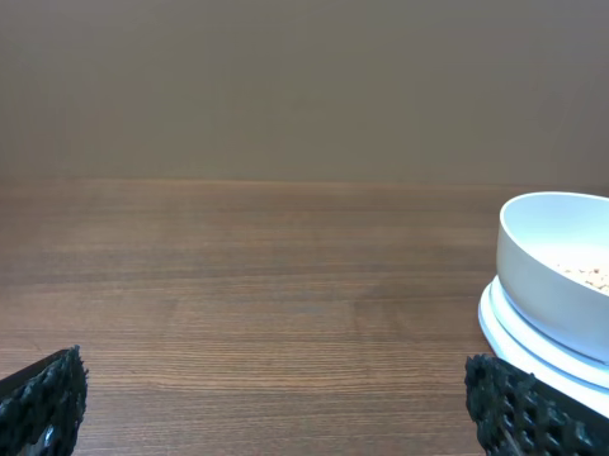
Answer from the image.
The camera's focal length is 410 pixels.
The white bowl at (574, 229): nearer than 0.2 metres to the end effector's fingertips? Format: JSON
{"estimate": false}

